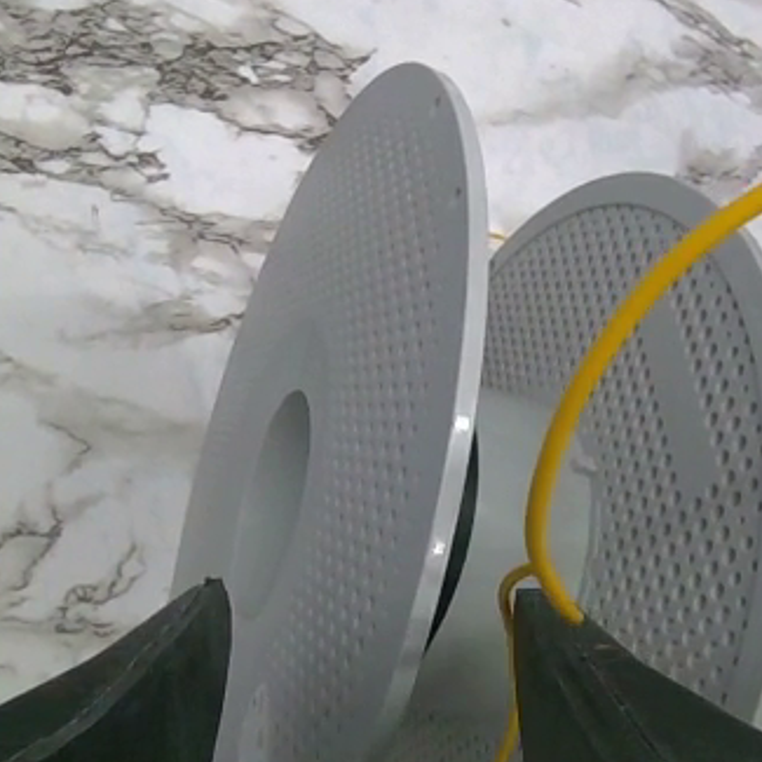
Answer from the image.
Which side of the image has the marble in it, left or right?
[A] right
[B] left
[B]
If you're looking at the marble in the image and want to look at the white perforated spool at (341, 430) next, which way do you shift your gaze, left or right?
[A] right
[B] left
[A]
